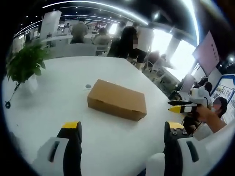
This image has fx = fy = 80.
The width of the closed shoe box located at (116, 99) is 16.9 cm.
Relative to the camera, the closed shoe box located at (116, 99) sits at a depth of 37.6 cm.
